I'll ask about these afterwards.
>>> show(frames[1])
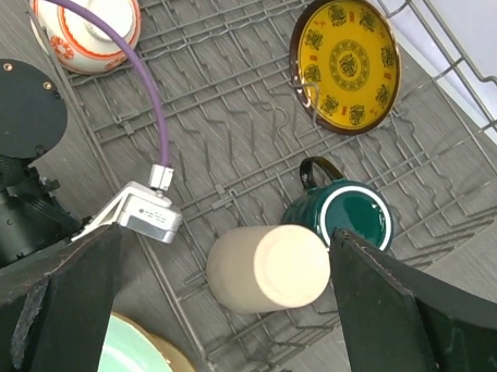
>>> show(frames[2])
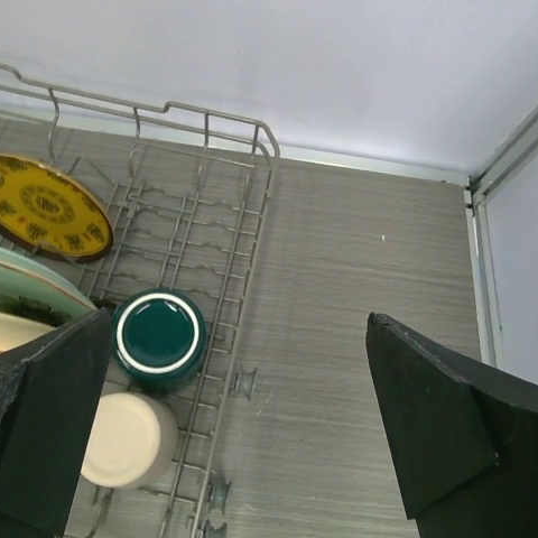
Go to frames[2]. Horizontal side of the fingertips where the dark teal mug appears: left
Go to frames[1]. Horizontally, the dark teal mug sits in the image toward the right.
